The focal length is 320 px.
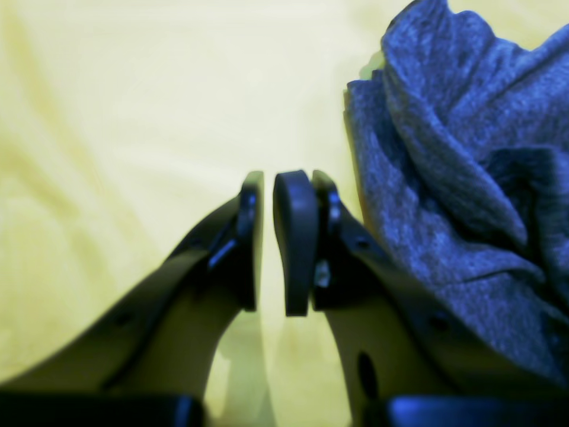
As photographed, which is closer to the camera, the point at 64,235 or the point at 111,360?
the point at 111,360

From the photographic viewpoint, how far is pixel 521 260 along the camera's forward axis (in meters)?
0.155

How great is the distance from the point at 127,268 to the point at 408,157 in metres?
0.158

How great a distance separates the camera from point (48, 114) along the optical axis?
0.170 m

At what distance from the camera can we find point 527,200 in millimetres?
165

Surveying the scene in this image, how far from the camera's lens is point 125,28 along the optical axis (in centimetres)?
18.7

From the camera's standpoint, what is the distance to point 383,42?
0.517 ft

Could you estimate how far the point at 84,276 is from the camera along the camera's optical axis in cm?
15.6

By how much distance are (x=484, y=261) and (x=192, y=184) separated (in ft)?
0.505

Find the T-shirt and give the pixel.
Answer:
(496,178)

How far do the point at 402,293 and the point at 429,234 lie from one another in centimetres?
11.4

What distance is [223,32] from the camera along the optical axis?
7.71 inches

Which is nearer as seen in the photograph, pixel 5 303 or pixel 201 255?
pixel 201 255

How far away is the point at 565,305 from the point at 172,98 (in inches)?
9.15

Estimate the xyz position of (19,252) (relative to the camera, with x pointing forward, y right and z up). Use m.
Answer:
(0.154, -0.127, -0.019)

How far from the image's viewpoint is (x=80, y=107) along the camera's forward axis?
0.567 feet

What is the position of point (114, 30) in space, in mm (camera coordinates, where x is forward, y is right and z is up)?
(185, -97, 105)
